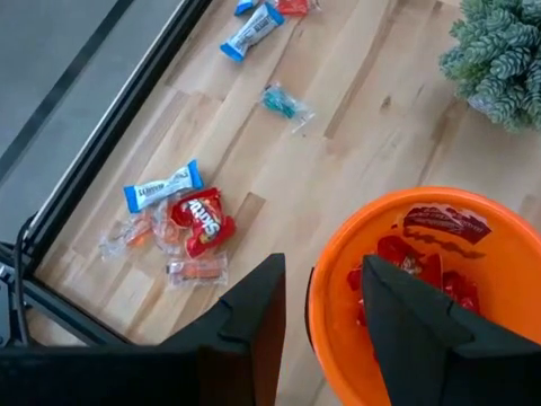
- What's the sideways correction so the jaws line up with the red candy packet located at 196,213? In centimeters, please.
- 11.1 cm to the left
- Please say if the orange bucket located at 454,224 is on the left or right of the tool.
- right
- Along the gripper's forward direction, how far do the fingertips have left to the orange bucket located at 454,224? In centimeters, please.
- 16.1 cm
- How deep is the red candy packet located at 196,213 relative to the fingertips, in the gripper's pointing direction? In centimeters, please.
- 26.1 cm
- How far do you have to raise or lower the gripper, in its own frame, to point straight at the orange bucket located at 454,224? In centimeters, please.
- 5.3 cm down
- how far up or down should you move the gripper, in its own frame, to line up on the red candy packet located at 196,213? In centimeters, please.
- 8.3 cm down
